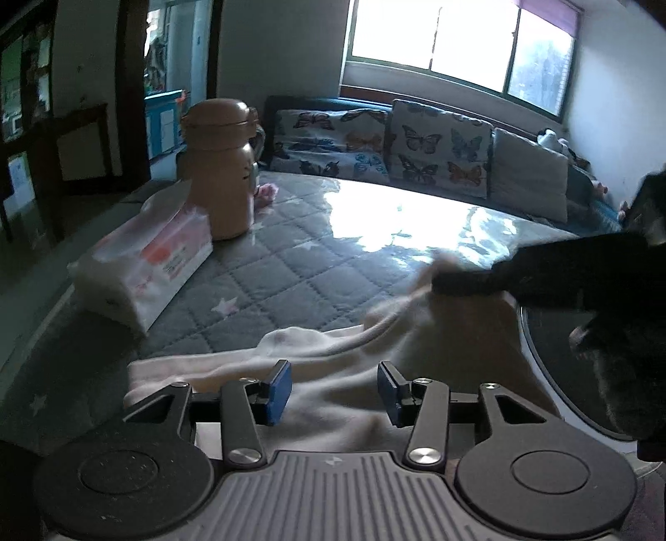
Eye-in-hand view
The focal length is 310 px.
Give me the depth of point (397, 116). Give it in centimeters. Its depth is about 149.1 cm.
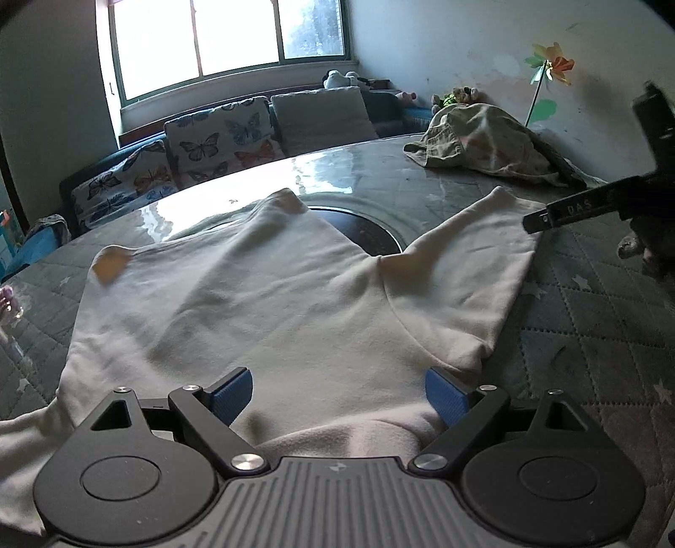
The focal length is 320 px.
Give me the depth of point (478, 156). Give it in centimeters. Its depth is about 42.5 cm.
